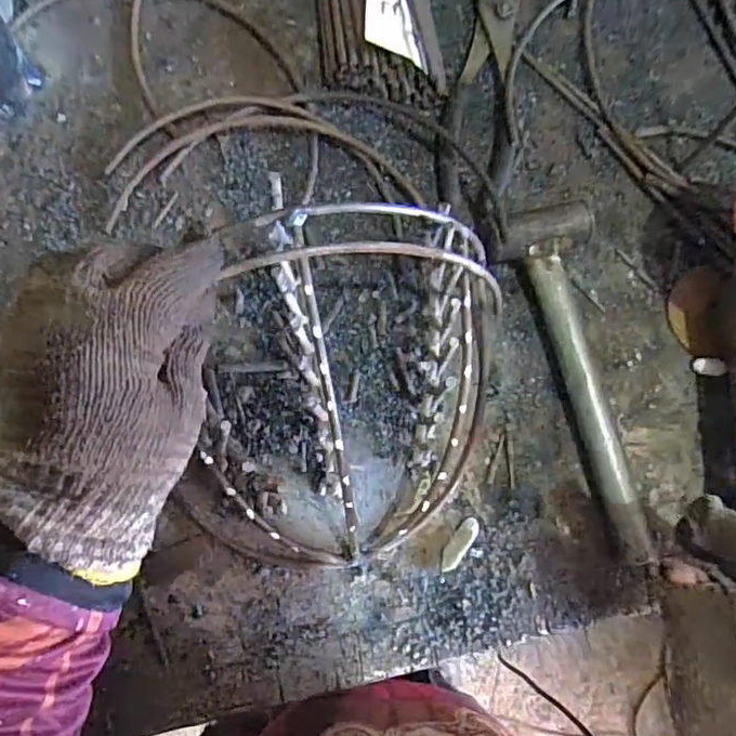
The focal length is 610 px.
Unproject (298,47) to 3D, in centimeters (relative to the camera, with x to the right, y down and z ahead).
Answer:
(-5.0, -22.6, 46.0)

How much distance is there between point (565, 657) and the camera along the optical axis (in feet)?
3.870

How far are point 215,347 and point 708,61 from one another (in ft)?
1.401

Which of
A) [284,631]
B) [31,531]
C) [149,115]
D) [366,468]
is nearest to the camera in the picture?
[31,531]

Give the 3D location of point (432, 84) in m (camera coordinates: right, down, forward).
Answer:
(0.045, -0.195, 0.448)

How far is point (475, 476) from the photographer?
0.400 metres

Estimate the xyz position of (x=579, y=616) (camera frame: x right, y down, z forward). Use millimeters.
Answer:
(137, 162, 379)

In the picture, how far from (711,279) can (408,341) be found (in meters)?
0.220

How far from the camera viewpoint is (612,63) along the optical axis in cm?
48.1

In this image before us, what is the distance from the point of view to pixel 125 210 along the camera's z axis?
0.417m

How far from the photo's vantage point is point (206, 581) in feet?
1.185

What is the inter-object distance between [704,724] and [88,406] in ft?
0.964

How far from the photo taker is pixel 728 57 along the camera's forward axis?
487 millimetres

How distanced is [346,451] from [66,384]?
19.4 centimetres

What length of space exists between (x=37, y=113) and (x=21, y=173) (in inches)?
1.75

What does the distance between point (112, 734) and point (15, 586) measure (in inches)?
6.14

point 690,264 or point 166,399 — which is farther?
point 690,264

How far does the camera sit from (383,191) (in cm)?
44.3

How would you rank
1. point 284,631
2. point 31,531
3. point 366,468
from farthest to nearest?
point 366,468, point 284,631, point 31,531

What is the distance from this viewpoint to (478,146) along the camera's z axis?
45.8 cm

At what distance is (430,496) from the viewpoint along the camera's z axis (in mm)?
393

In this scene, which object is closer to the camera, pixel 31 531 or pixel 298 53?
pixel 31 531
